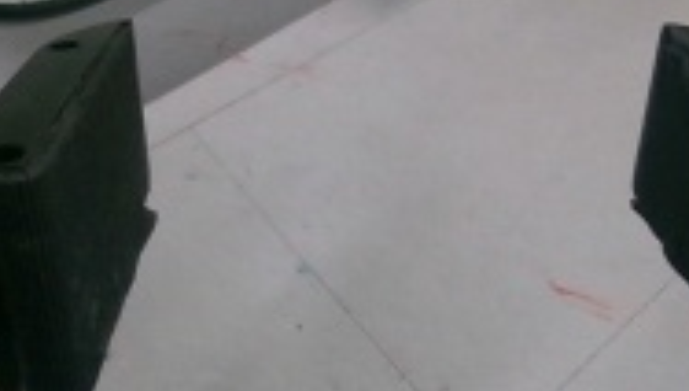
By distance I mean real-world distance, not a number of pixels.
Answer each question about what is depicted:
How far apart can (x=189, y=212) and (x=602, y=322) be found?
0.088 m

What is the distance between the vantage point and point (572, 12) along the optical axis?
213mm

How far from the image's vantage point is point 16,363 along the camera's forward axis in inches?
3.36

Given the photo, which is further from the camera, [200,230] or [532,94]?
[532,94]

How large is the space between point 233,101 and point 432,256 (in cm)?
5.8

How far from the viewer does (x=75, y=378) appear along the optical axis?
0.086m

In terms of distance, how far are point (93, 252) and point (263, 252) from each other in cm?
7.5

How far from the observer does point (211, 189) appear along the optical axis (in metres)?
0.170

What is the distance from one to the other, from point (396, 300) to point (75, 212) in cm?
8.8

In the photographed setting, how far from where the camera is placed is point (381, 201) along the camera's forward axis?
0.174 metres

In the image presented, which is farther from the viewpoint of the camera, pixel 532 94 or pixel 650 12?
pixel 650 12

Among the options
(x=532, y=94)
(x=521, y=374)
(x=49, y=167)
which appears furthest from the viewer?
(x=532, y=94)

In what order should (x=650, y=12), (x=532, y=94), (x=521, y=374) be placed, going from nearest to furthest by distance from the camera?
(x=521, y=374), (x=532, y=94), (x=650, y=12)

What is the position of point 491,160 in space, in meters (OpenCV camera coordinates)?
(0.034, -0.008, 0.183)

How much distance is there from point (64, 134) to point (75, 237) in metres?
0.011

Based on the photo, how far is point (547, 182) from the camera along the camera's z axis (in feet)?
0.597

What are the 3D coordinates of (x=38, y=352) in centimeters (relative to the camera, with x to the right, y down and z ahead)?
(-3.2, 1.6, 8.4)

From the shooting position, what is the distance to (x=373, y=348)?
6.13 inches

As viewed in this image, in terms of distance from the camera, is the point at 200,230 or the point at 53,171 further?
the point at 200,230

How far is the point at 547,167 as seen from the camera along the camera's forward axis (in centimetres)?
18.4

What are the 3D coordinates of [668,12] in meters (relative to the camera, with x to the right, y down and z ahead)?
(0.090, -0.051, 0.218)

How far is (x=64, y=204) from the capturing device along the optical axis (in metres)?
0.082
